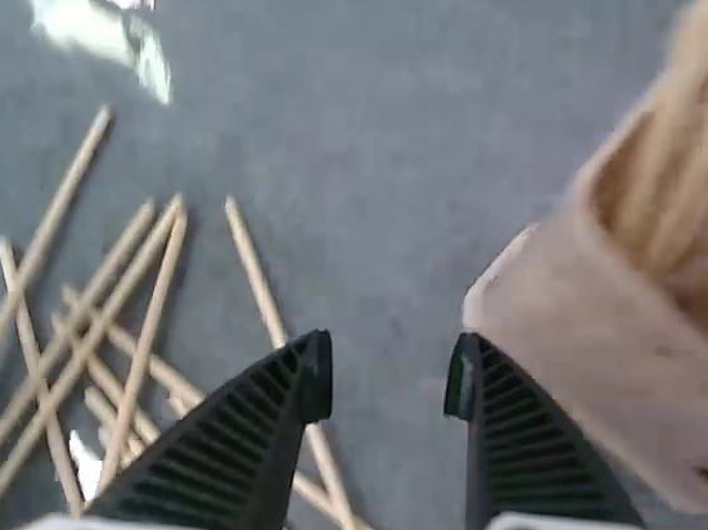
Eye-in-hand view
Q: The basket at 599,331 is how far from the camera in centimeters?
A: It's about 17.1 cm away.
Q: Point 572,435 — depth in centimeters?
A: Somewhere near 9.3 cm.
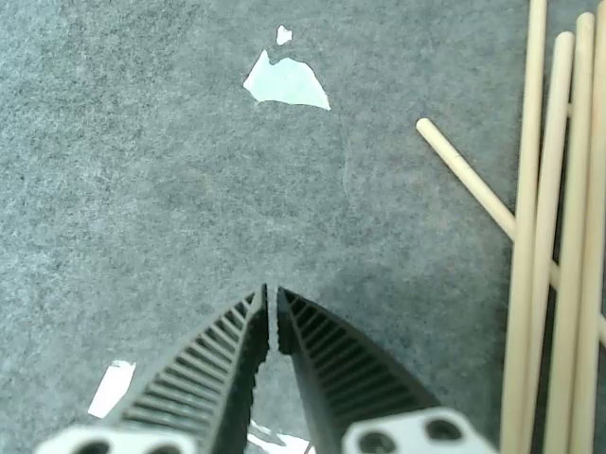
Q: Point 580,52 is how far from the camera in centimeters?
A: It's about 15.1 cm away.
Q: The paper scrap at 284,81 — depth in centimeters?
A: Somewhere near 18.4 cm.
